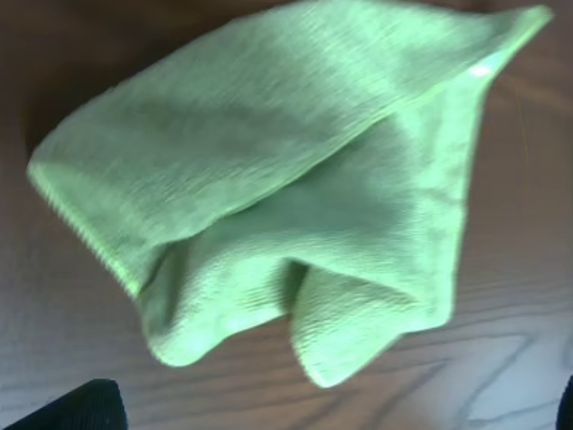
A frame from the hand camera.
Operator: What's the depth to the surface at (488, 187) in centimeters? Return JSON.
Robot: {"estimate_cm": 33.6}
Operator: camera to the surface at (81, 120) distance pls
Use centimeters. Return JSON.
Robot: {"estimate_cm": 19.2}
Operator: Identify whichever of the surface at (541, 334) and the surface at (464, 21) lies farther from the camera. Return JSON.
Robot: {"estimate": "surface at (541, 334)"}
